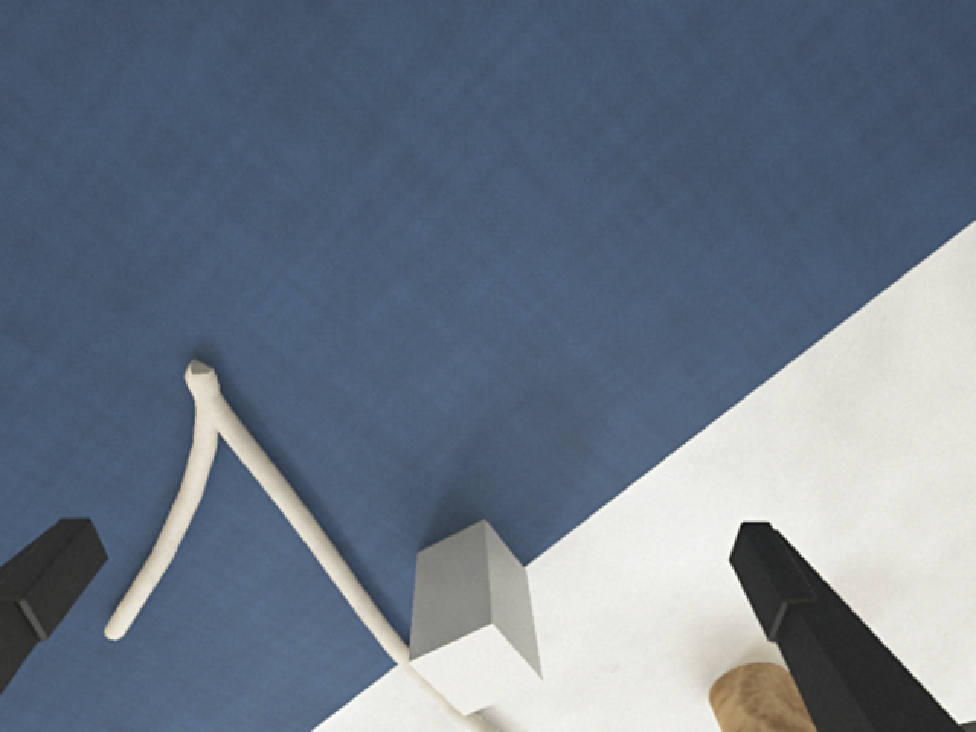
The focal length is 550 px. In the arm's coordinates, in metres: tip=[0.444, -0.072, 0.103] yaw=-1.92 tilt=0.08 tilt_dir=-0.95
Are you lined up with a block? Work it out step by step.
Block: pixel (473, 621)
Where the gripper would land: (435, 353)
Error right in the picture ≈ 0.011 m
Error up in the picture ≈ -0.067 m
Picture right, in the arm's axes = (cos(yaw), sin(yaw)) = (cos(-1.92), sin(-1.92)) = (-0.342, -0.940)
Picture up, in the arm's axes = (-sin(yaw), cos(yaw)) = (0.940, -0.342)
Move = error right * picture right + error up * picture up = 0.011 * (-0.342, -0.940) + (-0.067) * (0.940, -0.342) = (-0.067, 0.013) m
Goal = tip + move = (0.444, -0.072) + (-0.067, 0.013) = (0.377, -0.059) m
Distance to move = sqrt((-0.067)^2 + 0.013^2) = 0.068 m
Lined up (within 0.02 m)? 0.068 >= 0.02, so no
